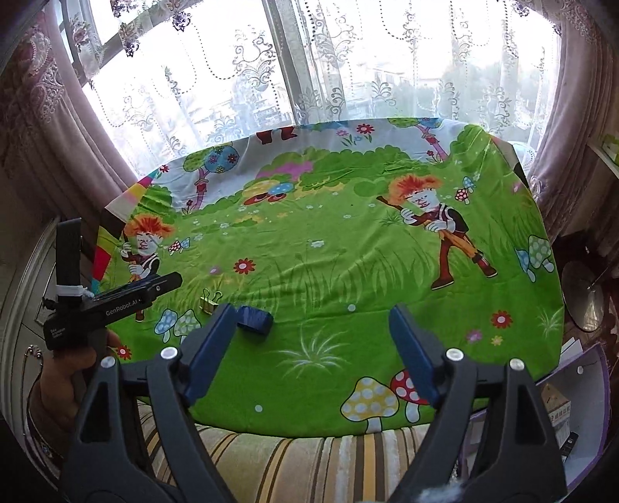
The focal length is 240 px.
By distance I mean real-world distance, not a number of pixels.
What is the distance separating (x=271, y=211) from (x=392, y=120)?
1.311 ft

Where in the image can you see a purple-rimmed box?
(604, 391)

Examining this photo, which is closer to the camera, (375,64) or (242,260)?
(242,260)

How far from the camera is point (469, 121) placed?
569 mm

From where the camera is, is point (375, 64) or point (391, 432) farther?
point (375, 64)

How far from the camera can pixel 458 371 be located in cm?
6.2

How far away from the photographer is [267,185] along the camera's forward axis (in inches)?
21.10

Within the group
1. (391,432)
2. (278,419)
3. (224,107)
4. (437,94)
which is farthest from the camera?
(224,107)

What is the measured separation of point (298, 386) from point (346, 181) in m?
0.392

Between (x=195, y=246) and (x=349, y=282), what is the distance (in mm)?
319

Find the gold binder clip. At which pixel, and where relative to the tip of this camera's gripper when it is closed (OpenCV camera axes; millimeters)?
[210,303], offset (-159, 59, 203)

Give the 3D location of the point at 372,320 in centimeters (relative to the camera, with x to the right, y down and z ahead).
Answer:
(7.6, 10.3, 28.7)

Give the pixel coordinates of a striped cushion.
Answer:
[310,461]

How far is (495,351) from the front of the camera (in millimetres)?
213

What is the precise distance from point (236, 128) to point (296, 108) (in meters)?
0.202

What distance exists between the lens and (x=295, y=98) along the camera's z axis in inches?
23.06

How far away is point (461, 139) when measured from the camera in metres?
0.421

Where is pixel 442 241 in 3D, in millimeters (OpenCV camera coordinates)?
(206, 1, 341)

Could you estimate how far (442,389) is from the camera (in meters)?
0.061

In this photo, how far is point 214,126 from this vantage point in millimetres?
631
